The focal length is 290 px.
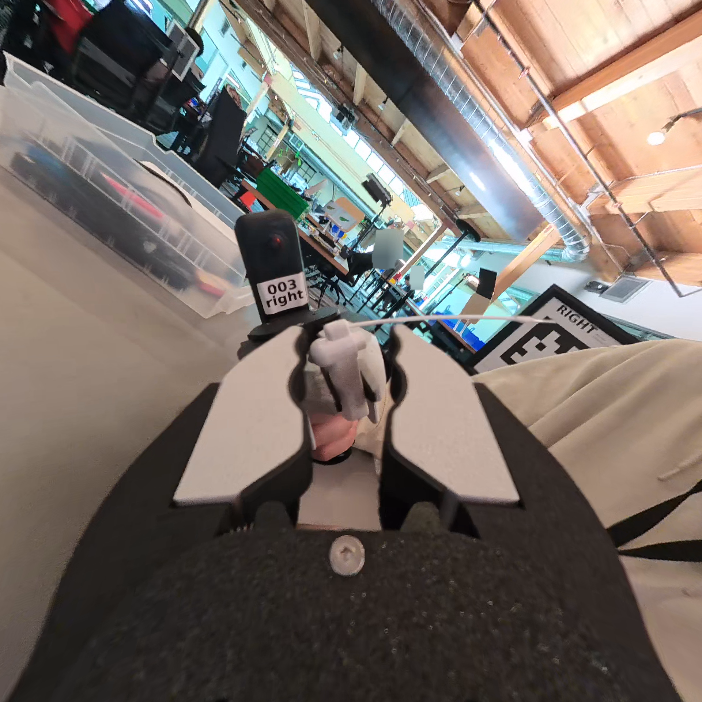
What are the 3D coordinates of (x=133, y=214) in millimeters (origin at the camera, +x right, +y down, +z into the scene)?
(-239, -149, 323)

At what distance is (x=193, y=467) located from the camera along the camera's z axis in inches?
2.65

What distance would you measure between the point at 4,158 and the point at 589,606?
0.543 metres

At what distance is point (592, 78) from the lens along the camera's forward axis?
8.936 feet

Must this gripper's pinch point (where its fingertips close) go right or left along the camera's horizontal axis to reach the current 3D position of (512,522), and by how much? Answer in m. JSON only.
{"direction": "right", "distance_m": 0.033}

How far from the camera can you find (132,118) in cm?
263.5

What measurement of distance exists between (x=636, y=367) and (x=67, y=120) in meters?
0.684

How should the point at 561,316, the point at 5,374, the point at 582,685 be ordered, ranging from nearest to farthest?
1. the point at 582,685
2. the point at 5,374
3. the point at 561,316

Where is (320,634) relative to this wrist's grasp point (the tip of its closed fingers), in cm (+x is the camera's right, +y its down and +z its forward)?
(-0.3, 4.9, -10.2)

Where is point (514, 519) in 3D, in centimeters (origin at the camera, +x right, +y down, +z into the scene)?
(3.2, 3.3, 5.8)

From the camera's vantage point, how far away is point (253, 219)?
0.210m

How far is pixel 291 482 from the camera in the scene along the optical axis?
0.070 m

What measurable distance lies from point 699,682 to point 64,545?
425 millimetres

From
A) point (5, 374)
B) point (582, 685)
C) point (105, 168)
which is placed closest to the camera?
point (582, 685)

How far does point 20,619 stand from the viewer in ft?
0.375

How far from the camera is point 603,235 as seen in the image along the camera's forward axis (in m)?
4.066

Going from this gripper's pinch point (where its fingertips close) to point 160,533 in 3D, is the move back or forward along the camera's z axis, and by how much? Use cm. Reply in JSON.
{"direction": "back", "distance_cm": 8.8}

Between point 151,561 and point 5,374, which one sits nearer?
point 151,561

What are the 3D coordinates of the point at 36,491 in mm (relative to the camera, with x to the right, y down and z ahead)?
(-154, 69, 145)

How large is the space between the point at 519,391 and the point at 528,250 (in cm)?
448.2

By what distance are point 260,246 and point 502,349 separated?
737 mm

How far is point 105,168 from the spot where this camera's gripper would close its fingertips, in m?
0.350

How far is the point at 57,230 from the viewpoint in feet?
0.992

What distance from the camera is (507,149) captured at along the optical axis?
10.767 ft

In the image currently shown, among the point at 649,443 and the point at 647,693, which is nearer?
the point at 647,693

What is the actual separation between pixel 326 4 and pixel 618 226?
14.345ft

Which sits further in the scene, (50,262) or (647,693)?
(50,262)
